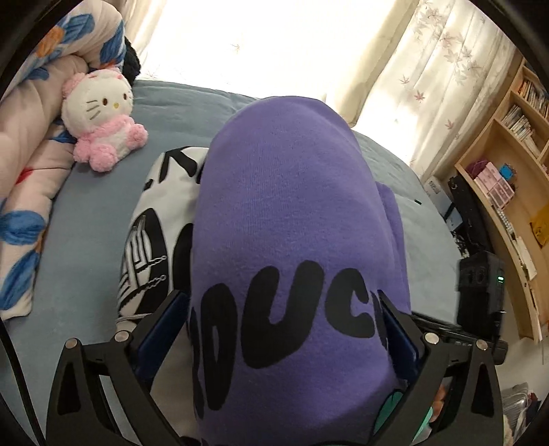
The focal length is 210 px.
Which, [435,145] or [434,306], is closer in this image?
[434,306]

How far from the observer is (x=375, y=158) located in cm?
74.4

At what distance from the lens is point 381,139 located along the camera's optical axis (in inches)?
35.95

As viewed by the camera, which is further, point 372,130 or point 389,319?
point 372,130

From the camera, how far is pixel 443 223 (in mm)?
740

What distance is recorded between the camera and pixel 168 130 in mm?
397

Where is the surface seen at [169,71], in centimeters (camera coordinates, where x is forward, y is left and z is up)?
(49.6, 35.3, 55.1)

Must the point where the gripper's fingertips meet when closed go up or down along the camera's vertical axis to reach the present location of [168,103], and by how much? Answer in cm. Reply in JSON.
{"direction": "up", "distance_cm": 40.6}

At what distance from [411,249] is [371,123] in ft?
2.18

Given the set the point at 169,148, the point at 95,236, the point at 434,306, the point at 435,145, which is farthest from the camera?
the point at 435,145

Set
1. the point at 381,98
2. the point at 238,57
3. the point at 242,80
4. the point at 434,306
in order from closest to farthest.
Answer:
1. the point at 434,306
2. the point at 238,57
3. the point at 242,80
4. the point at 381,98

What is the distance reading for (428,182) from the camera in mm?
1074

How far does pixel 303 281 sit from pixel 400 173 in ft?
3.11

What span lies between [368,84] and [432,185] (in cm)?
82.5

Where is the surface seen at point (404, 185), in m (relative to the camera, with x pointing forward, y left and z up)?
(0.729, -0.537, 0.195)

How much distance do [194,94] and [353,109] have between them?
0.62 meters

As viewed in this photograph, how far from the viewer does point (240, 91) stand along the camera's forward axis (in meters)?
0.65

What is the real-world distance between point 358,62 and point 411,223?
0.61 m

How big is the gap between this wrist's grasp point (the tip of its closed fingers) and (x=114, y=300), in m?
0.21

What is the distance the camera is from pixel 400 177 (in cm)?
75.4

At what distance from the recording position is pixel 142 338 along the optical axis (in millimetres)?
64

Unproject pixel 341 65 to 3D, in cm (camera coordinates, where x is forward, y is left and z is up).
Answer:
(56.3, -25.4, 61.9)

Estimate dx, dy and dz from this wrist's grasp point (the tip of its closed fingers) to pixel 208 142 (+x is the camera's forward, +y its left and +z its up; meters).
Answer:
(0.296, 0.144, 0.238)

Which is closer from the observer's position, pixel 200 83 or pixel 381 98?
pixel 200 83

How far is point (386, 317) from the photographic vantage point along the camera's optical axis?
0.08 m

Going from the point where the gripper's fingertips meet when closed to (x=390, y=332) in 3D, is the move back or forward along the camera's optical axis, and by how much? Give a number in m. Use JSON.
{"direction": "back", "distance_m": 0.053}

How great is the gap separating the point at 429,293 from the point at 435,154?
926 millimetres
